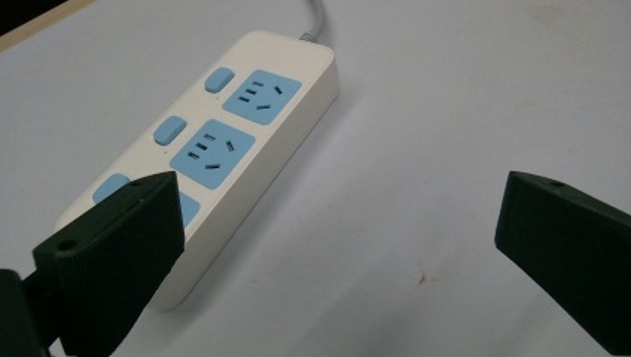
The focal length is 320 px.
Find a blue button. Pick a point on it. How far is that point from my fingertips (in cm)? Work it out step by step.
Where the fingertips would meet: at (344, 184), depth ~ 11.2 cm
Blue button: at (171, 127), depth ~ 17.3 cm
Forward = object depth - fingertip depth = 17.3 - 11.2 = 6.1 cm
Right of the fingertips ~ -8.7 cm
Down from the fingertips ~ -3.0 cm
Straight-line distance = sqrt(forward**2 + right**2 + down**2) = sqrt(6.1**2 + (-8.7)**2 + (-3.0)**2) = 11.0 cm
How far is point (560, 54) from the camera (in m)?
0.195
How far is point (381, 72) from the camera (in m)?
0.212
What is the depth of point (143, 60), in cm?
26.8
